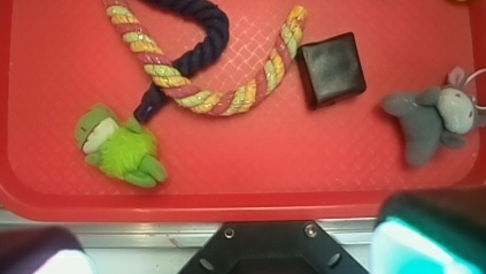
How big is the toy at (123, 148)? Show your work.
Actual size ≈ 6.5 cm
Edges: (76, 128), (162, 165)
Apparent size = √((162 − 76)² + (165 − 128)²) = 94 px
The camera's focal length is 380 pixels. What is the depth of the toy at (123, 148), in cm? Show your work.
Depth = focal length × actual size ÷ apparent size = 380 × 6.5 ÷ 94 = 26.3 cm
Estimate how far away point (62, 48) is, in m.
0.285
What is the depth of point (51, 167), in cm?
27.8
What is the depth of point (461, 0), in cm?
29.7
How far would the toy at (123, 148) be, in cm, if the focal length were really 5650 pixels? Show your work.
Depth = focal length × actual size ÷ apparent size = 5650 × 6.5 ÷ 94 = 390.7 cm
